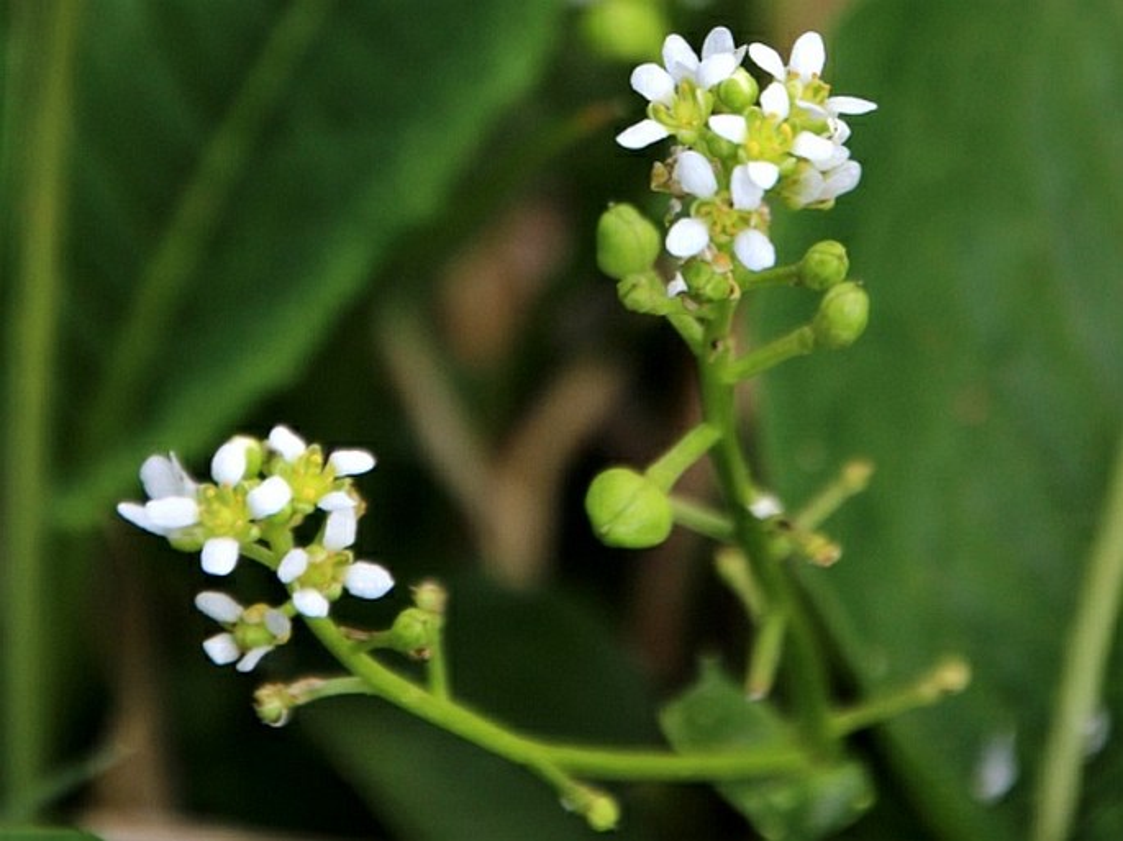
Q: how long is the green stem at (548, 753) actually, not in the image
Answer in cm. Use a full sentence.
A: The actual length of the green stem at (548, 753) is close to 2.3 centimetres.
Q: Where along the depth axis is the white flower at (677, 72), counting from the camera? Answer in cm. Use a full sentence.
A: The camera is separated from the white flower at (677, 72) by 10.3 centimetres.
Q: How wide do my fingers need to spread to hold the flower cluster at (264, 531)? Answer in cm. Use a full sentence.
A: To fit around the flower cluster at (264, 531), the fingers should spread 1.1 centimetres.
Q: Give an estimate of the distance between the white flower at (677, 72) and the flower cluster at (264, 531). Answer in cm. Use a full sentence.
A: The real-world distance between the white flower at (677, 72) and the flower cluster at (264, 531) is approximately 2.6 centimetres.
